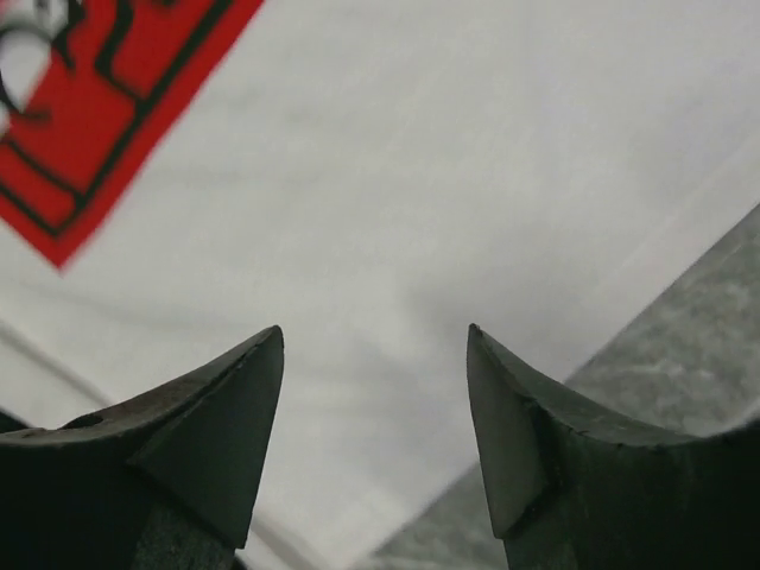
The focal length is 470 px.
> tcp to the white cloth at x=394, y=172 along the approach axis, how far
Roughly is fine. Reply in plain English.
Along the tool axis, the white cloth at x=394, y=172 sits beyond the tool tip by 9 cm.
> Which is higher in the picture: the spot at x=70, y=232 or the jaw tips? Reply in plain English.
The spot at x=70, y=232 is higher in the picture.
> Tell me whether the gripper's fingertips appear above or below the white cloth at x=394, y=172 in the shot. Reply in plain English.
The gripper's fingertips appear below the white cloth at x=394, y=172 in the shot.
